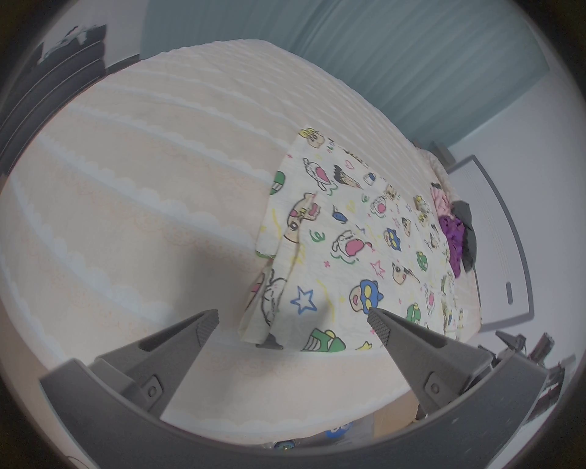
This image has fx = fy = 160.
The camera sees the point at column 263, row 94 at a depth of 245 millimetres.
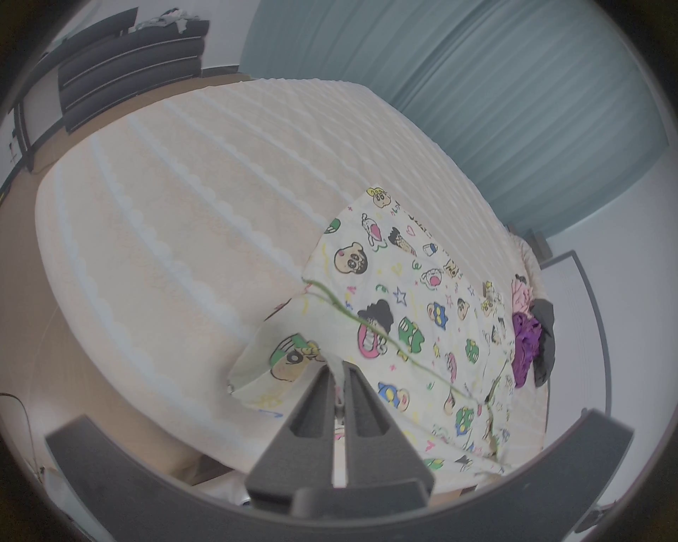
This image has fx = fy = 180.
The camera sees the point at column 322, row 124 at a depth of 346 millimetres.
